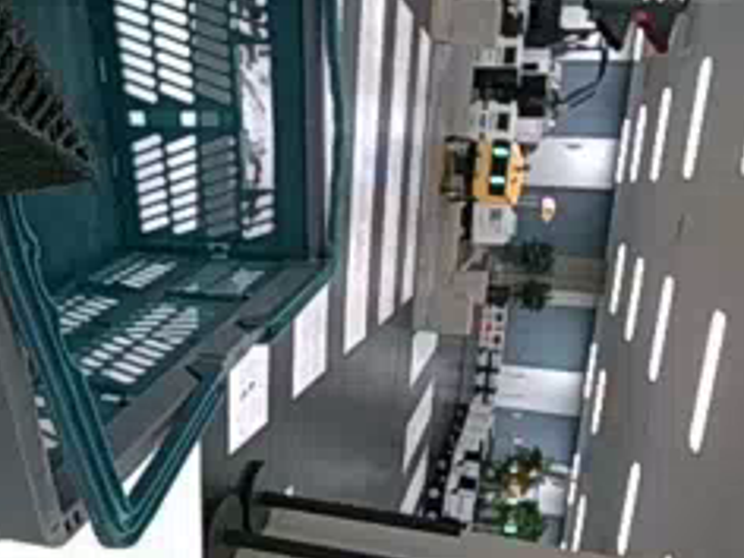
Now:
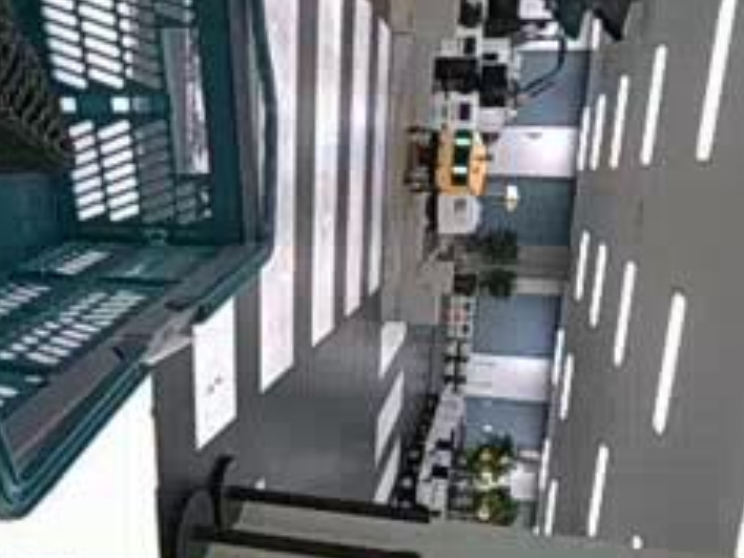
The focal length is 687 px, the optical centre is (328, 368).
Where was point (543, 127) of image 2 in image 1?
[582, 138]
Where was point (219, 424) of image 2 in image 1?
[250, 429]
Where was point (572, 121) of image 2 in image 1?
[611, 132]
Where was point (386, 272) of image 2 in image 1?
[419, 281]
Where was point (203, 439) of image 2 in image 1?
[235, 444]
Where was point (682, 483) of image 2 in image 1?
[717, 505]
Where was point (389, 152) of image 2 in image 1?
[426, 162]
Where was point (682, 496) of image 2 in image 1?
[717, 518]
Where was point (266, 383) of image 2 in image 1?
[298, 389]
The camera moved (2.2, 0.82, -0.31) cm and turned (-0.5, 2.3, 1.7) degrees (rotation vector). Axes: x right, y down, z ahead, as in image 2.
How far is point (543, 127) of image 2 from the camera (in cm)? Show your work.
Same point in image 1: (582, 138)
Lens distortion: small
Corrected for the turn = (582, 138) rotated by (0.5, -2.3, -1.7) degrees = (545, 128)
Disparity in x = 545 − 543 = 2 px, too small to triangulate
Depth by eye ≈ 1261.0 cm
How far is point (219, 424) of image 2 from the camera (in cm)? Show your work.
Same point in image 1: (250, 429)
Lens distortion: small
Corrected for the turn = (250, 429) rotated by (0.5, -2.3, -1.7) degrees = (224, 426)
Disparity in x = 224 − 219 = 5 px, too small to triangulate
Depth by eye ≈ 284.2 cm
